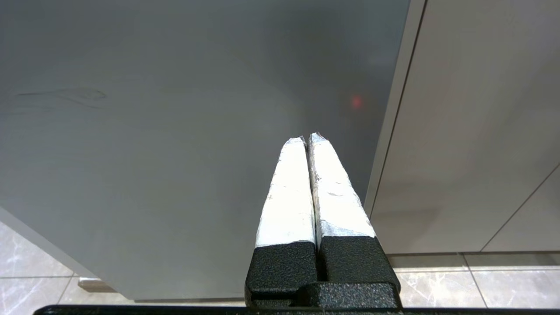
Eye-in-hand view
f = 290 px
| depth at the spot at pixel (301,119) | 32 cm |
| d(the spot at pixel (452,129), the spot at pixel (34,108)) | 55 cm |
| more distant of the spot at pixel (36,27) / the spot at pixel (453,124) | The spot at pixel (453,124) |
